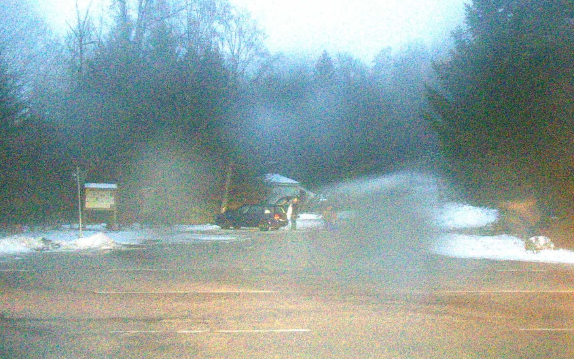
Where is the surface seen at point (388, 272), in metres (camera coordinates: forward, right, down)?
(14.01, 2.24, 1.96)

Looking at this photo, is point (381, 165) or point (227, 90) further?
point (381, 165)

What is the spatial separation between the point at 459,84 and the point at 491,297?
28724 millimetres

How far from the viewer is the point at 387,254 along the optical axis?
19.8 m

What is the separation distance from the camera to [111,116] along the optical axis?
3410 cm

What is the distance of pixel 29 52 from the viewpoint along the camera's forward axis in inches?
1023

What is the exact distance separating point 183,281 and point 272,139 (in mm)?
29580

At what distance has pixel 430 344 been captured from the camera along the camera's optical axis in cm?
680

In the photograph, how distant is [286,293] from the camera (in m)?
10.7

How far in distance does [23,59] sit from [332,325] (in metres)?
22.8

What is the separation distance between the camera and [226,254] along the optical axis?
19.1 meters

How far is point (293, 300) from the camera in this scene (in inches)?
386

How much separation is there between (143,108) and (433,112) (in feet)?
55.1

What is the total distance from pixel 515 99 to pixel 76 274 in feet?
87.1

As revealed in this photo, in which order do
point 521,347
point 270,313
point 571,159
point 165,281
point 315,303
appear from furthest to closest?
point 571,159 > point 165,281 > point 315,303 > point 270,313 > point 521,347

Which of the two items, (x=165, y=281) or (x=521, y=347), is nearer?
(x=521, y=347)

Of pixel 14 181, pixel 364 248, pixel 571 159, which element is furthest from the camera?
pixel 571 159

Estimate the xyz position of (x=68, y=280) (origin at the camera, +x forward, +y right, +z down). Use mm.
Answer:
(12383, -4171, 1838)

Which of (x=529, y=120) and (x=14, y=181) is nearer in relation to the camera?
(x=14, y=181)

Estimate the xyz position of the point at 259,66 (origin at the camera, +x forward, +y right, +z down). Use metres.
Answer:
(41.14, -1.75, -6.85)

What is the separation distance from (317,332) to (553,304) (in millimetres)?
4200

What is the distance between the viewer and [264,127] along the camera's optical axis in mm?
42478

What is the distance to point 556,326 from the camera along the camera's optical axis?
790cm
